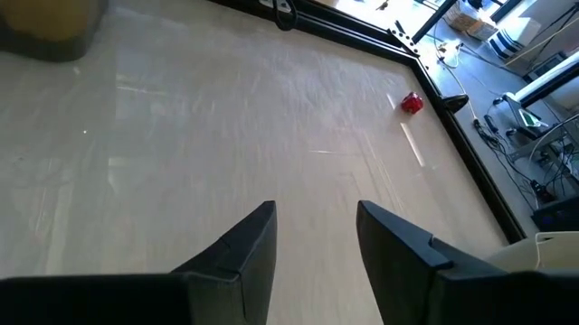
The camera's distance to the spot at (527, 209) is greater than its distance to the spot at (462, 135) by 1.80 m.
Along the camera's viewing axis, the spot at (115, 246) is 0.19 m out.
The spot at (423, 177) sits 0.40 m from the camera.
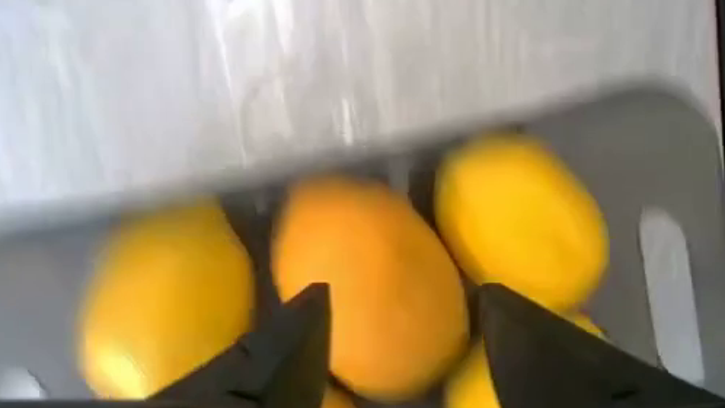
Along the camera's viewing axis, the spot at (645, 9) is 0.21 m out.
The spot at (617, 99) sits 0.21 m from the camera.
